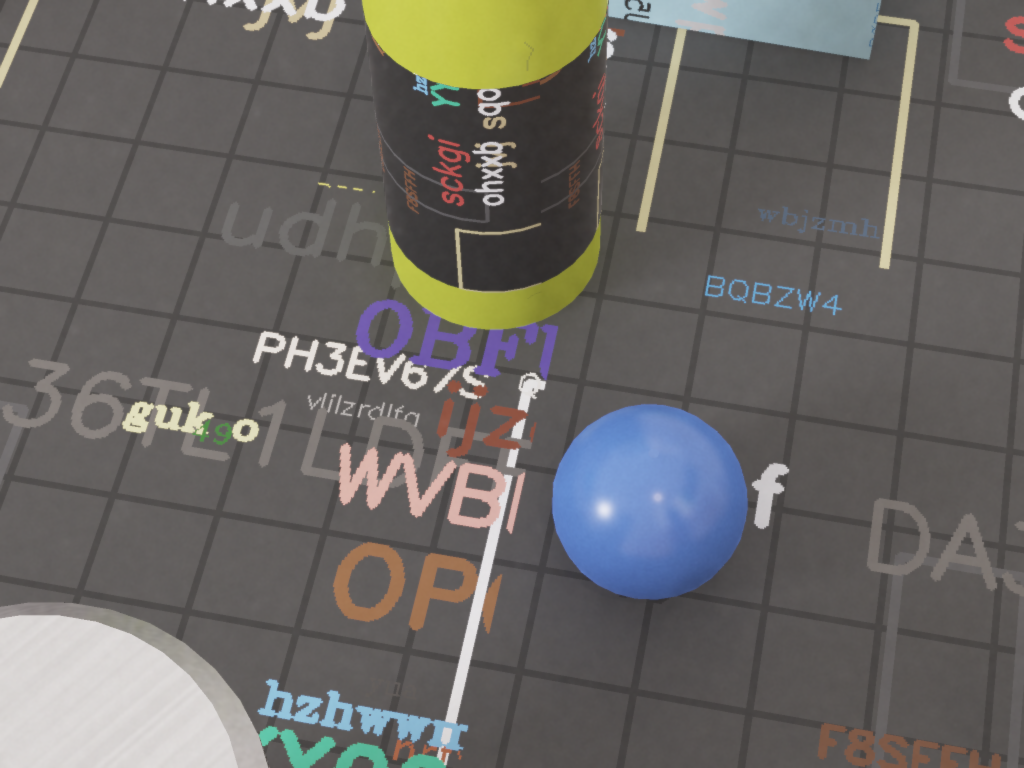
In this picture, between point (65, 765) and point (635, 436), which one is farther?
point (635, 436)

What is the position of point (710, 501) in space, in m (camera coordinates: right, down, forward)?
(0.039, 0.023, 0.390)

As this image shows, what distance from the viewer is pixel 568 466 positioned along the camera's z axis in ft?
1.31

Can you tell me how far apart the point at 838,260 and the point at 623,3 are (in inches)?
3.50

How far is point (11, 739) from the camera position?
28.6 centimetres

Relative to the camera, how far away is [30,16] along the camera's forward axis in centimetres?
50.6

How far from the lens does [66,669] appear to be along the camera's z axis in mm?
291

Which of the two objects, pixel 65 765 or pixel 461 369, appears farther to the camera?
pixel 461 369

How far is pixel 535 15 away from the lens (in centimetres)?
36.9

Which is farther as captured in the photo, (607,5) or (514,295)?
(514,295)

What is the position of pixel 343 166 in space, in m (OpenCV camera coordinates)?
(-0.041, -0.052, 0.479)

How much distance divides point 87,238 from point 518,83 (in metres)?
0.14

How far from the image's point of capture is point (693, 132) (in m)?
0.48

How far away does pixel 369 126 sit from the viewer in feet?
1.59

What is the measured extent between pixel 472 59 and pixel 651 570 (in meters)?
0.10

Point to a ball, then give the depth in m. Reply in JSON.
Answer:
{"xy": [649, 502], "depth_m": 0.386}

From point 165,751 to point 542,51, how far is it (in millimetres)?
158

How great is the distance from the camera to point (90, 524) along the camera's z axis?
42.8cm
